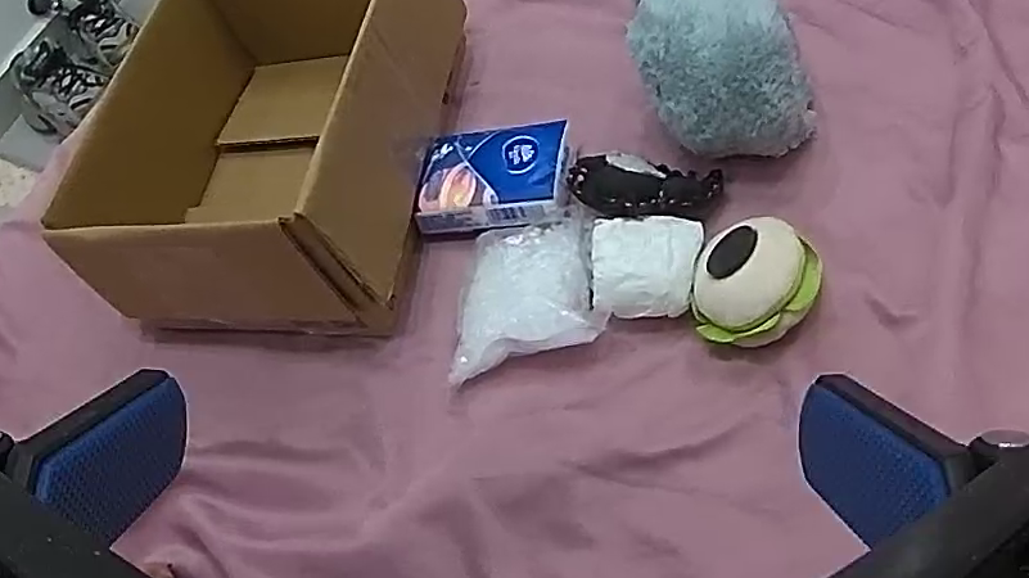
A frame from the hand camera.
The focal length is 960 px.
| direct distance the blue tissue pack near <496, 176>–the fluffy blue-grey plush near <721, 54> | 12.4 centimeters |
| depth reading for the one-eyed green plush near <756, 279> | 34.7 centimeters |
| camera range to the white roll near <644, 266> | 37.9 centimeters |
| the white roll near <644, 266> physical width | 4.1 centimeters |
